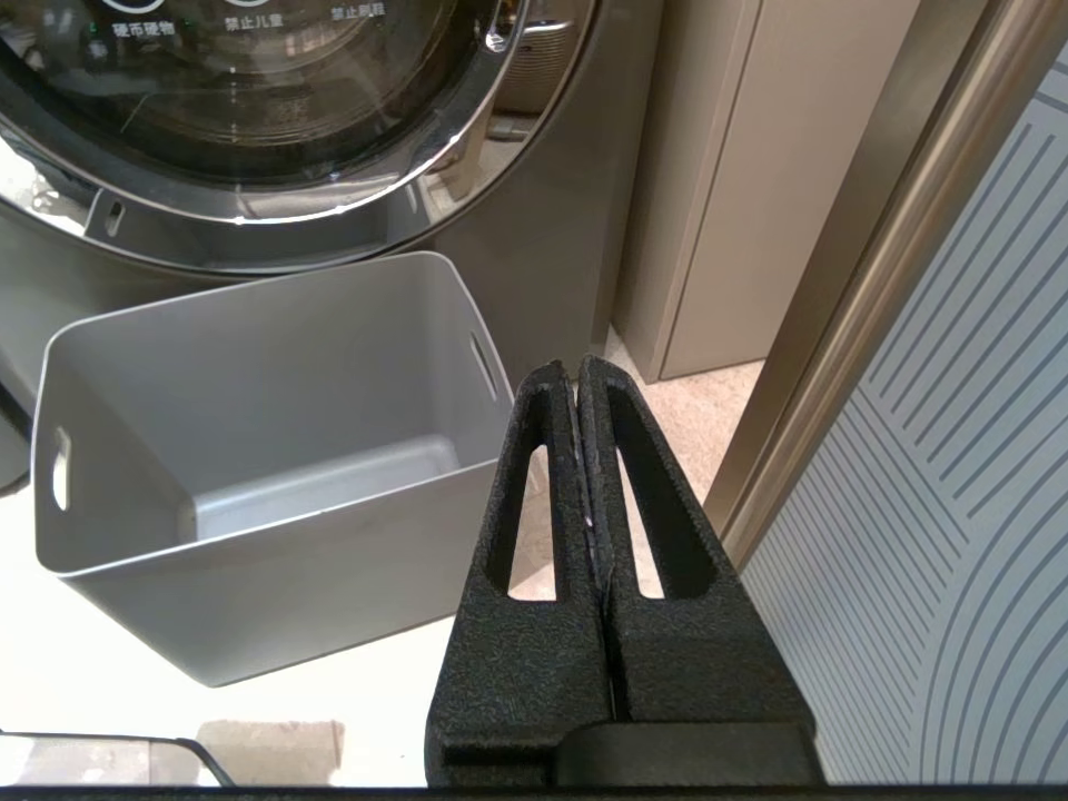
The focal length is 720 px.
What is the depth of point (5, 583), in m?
0.78
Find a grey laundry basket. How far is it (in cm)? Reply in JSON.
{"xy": [272, 413], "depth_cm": 77.1}
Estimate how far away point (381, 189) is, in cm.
61.3
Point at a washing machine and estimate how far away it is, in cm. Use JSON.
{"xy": [98, 157], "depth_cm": 53.6}
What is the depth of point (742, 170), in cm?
70.0
